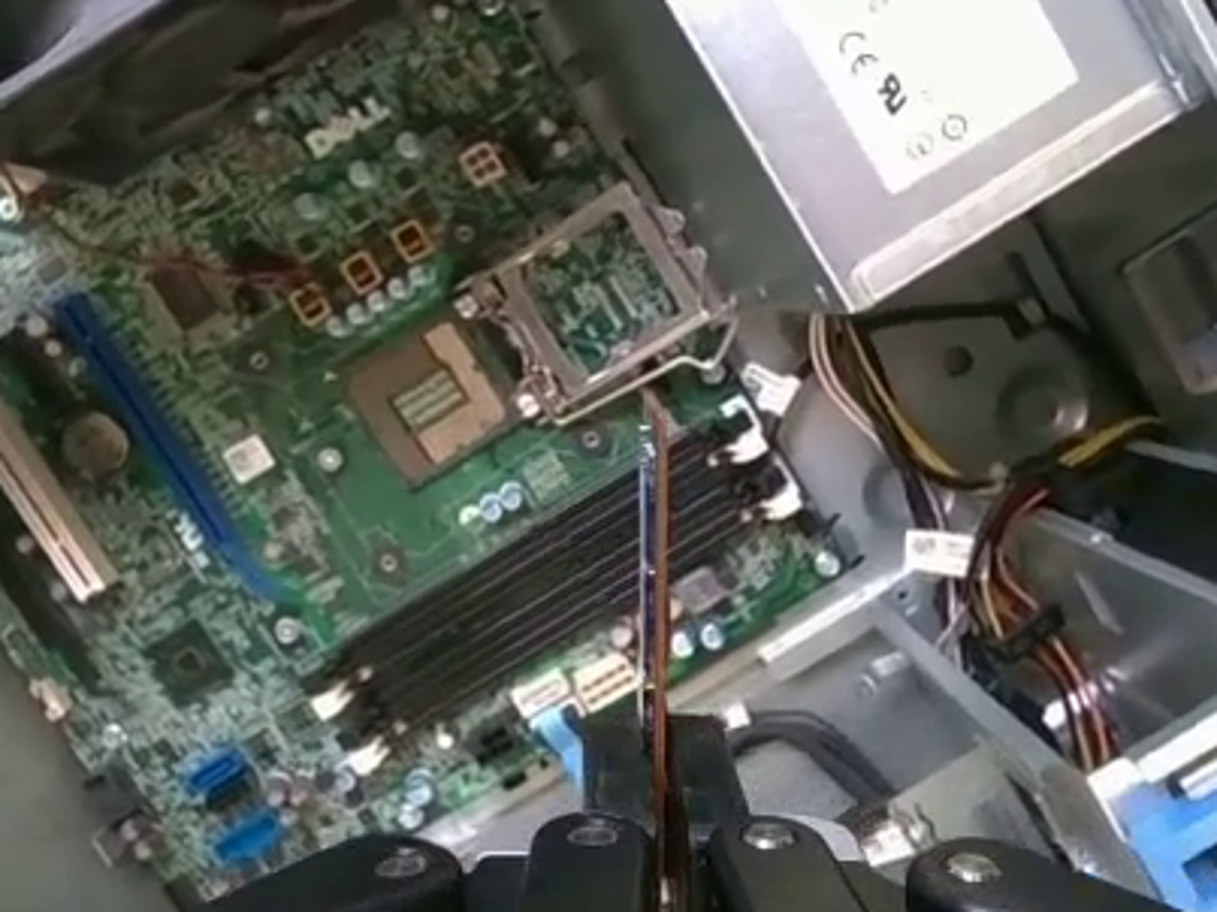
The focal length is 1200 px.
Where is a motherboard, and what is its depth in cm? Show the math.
Pixel: (261, 427)
Endpoints: (4, 644), (677, 228)
Span in pixels = √((677 - 4)² + (644 - 228)²) = 791 px
Physical span ≈ 24.6 cm
Depth = focal length · physical span / span in pixels = 1200 · 24.6 / 791 = 37.3 cm
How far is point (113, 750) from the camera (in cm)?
37.8
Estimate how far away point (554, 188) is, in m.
0.363
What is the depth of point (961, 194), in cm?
22.9
